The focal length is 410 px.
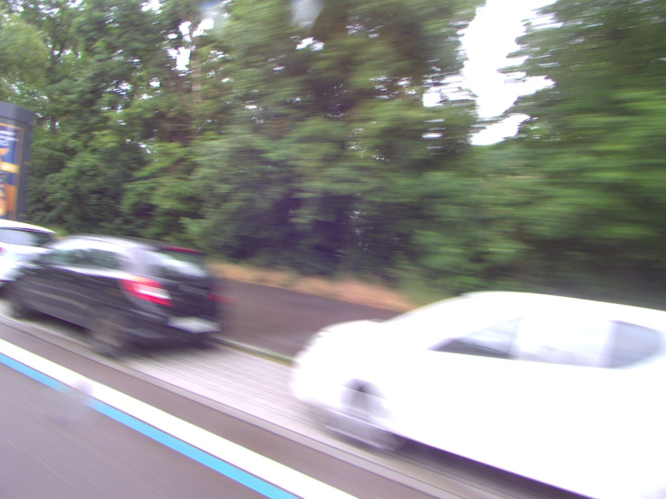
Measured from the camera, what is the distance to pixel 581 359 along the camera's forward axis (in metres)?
2.86

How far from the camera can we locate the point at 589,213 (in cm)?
874

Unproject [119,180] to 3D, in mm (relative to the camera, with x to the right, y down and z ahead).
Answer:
(-10283, -3176, 19435)

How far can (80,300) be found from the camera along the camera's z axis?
5.21 meters

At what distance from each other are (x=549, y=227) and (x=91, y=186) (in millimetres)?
17424

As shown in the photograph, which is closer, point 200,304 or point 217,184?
point 200,304

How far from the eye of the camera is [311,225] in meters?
12.8

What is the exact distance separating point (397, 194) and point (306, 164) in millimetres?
2366

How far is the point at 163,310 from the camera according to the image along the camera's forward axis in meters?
4.98

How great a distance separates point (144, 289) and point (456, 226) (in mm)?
8277

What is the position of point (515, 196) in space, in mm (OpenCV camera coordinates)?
(4770, -1326, 11014)

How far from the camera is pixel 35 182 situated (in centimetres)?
2296

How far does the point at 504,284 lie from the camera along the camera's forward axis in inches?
409

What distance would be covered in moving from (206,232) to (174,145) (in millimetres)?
4824

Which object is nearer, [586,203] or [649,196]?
[586,203]

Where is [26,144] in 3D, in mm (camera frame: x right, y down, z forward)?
(-10471, -3461, 13741)

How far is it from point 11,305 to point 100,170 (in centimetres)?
1308

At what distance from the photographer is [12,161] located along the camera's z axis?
13.4 metres

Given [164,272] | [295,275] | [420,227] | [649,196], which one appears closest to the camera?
[164,272]

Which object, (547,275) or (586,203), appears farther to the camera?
(547,275)

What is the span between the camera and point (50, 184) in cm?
2287

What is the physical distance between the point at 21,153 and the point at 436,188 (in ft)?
44.4

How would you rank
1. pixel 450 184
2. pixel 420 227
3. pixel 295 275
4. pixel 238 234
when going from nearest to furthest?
pixel 450 184
pixel 420 227
pixel 295 275
pixel 238 234
